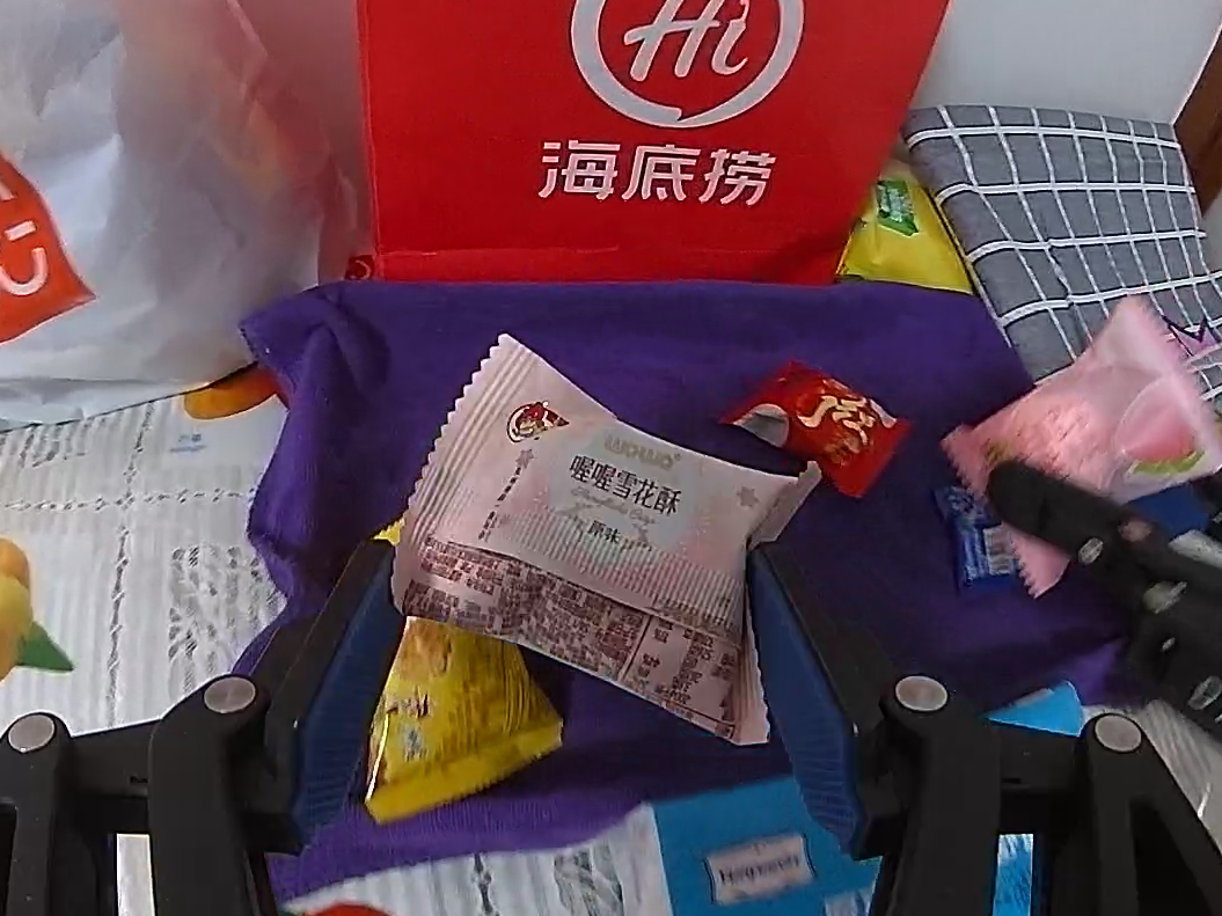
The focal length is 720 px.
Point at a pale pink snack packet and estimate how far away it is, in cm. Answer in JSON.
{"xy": [586, 497], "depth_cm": 11.4}
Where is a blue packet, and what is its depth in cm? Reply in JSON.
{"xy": [760, 879], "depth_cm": 14.0}
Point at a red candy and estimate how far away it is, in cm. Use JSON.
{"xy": [818, 427], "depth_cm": 28.5}
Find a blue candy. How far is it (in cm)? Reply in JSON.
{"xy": [974, 549], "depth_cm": 26.3}
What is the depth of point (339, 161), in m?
0.343
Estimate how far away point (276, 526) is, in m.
0.218
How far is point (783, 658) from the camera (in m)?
0.092
